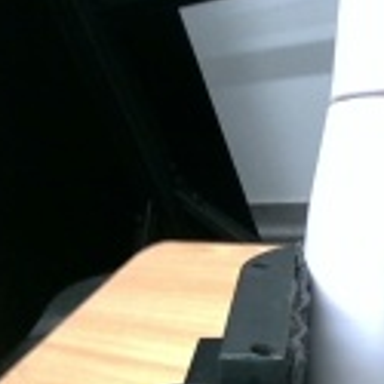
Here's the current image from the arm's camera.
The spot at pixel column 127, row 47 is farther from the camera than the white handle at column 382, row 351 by 1395 mm.
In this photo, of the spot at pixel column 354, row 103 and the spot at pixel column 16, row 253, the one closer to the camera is the spot at pixel column 354, row 103.
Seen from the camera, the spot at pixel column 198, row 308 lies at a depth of 479 mm.
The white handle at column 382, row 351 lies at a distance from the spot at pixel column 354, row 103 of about 36 mm.
